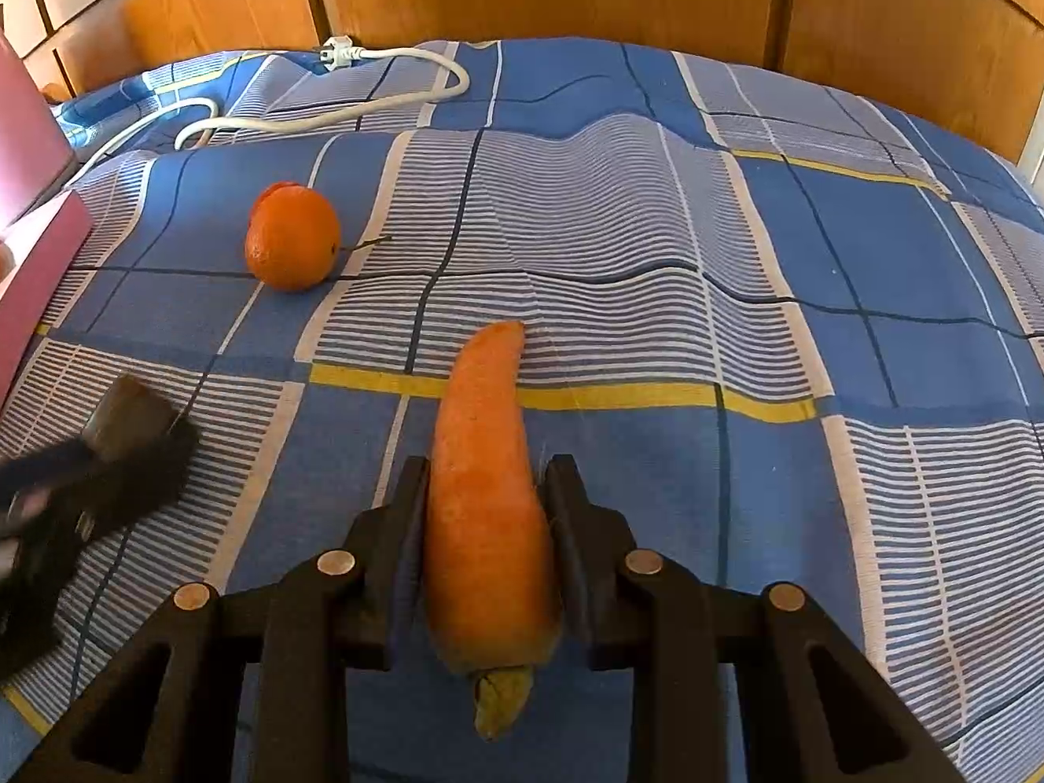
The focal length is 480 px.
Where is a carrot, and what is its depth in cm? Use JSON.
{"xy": [491, 593], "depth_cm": 8.1}
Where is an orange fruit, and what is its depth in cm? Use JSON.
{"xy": [295, 231], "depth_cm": 15.6}
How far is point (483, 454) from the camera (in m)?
0.105
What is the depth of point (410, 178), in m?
0.205
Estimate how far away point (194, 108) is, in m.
0.335
